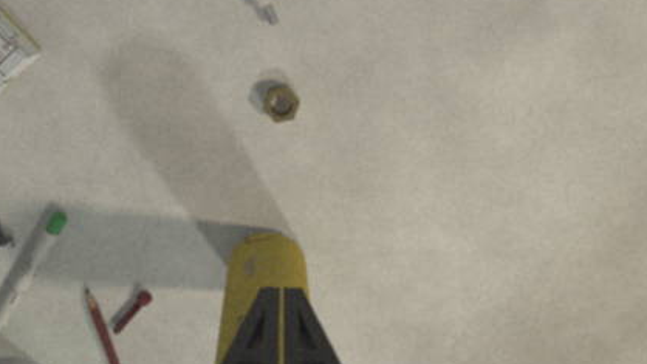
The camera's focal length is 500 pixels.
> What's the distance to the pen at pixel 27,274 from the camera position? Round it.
13 inches
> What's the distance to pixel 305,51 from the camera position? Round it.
11 inches
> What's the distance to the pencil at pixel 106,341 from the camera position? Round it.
14 inches
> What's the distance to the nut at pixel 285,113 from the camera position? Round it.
12 inches
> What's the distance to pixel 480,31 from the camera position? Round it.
12 inches
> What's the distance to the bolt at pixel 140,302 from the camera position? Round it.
13 inches
